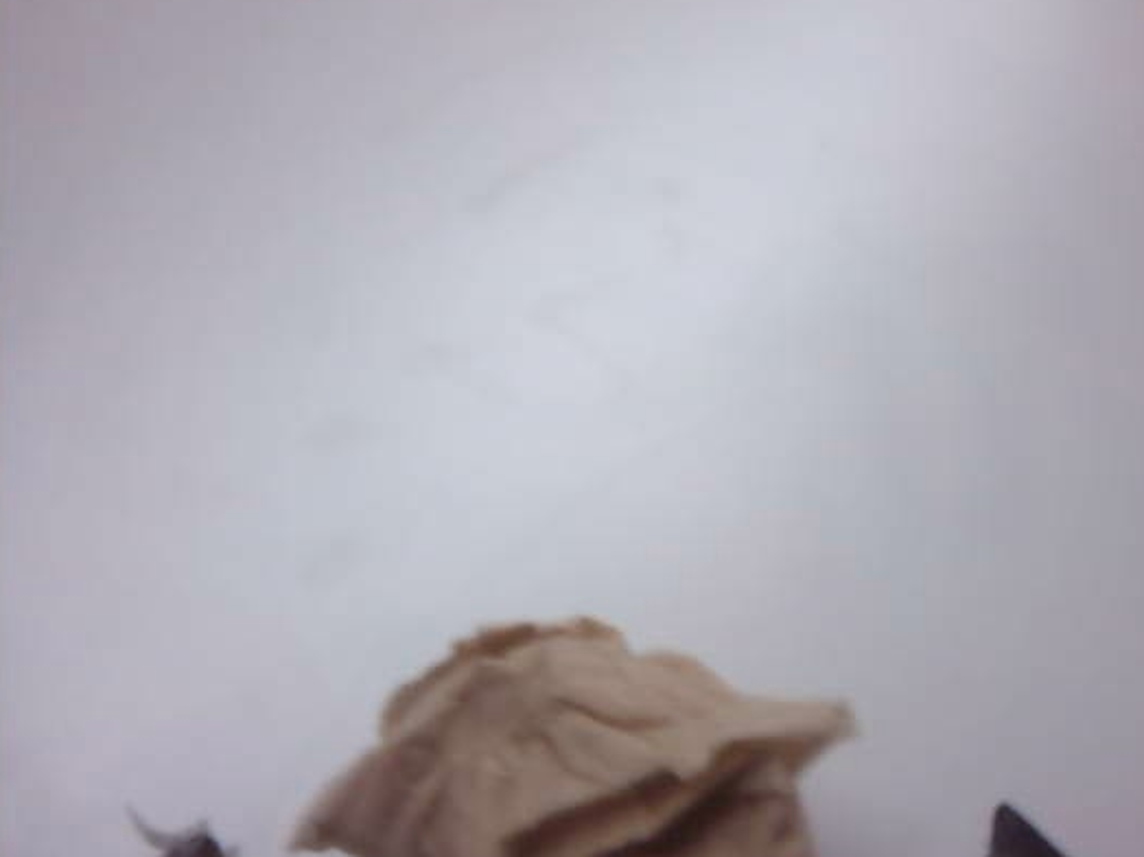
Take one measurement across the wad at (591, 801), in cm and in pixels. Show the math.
Actual size ≈ 6.0 cm
Edges: (331, 784), (804, 816)
Size in pixels = sqrt((804 - 331)^2 + (816 - 784)^2) = 474 px
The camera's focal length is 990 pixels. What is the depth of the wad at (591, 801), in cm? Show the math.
Distance = focal length * actual size / size in pixels = 990 * 6.0 / 474 = 12.5 cm
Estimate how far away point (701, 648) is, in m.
0.176
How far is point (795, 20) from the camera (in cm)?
28.5
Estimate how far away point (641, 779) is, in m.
0.121
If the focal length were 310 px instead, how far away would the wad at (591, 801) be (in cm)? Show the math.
Distance = focal length * actual size / size in pixels = 310 * 6.0 / 474 = 3.9 cm
